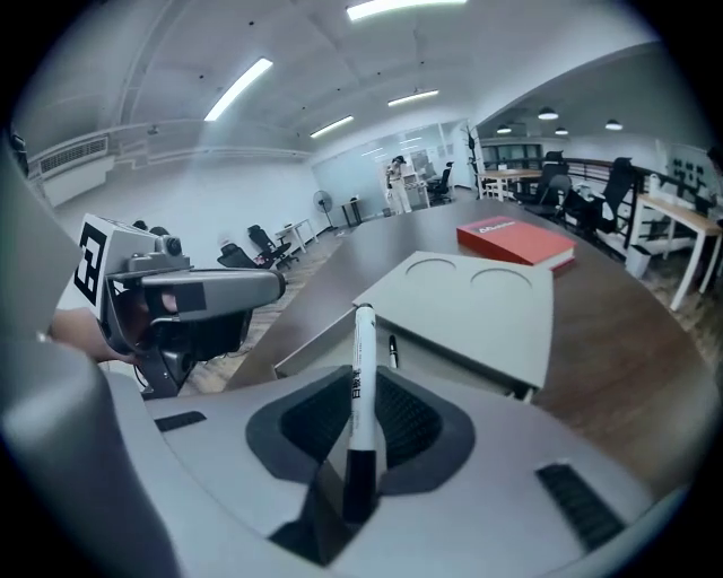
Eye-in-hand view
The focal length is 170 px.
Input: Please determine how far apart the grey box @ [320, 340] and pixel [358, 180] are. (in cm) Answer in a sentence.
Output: In the real scene, the grey box @ [320, 340] and pixel [358, 180] are separated by 584.4 cm, point to point.
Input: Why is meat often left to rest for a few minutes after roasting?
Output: Resting helps the meat keep more of its juices when it is sliced.
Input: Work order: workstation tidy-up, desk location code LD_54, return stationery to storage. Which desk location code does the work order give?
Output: LD_54
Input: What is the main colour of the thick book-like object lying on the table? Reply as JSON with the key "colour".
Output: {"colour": "red"}
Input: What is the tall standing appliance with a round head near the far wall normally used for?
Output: Moving air to cool people
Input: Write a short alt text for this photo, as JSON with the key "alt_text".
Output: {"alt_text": "Fisheye view of a gripper holding a marker above a table in an office"}
